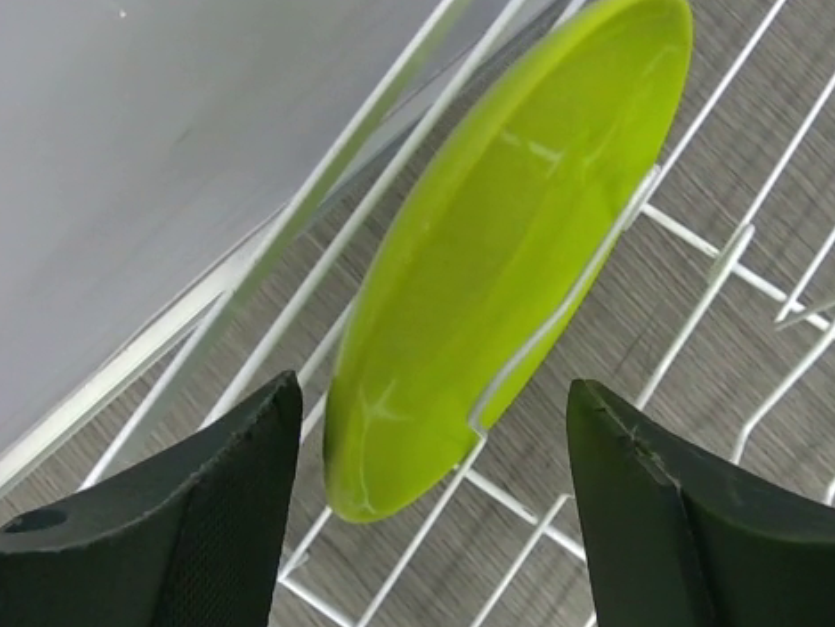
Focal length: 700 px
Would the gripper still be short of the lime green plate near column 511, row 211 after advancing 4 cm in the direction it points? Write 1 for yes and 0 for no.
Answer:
0
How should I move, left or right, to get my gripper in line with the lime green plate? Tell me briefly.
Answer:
Right, that's it.
